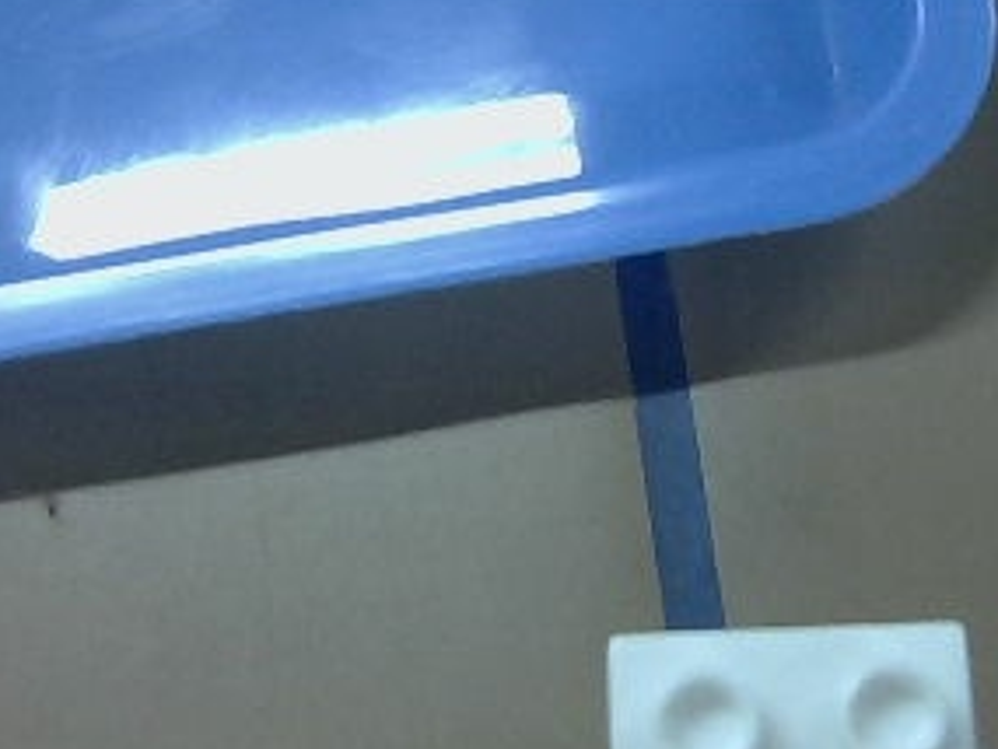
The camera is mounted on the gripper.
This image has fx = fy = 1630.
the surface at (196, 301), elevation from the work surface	3.0 centimetres
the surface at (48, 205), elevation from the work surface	0.0 centimetres
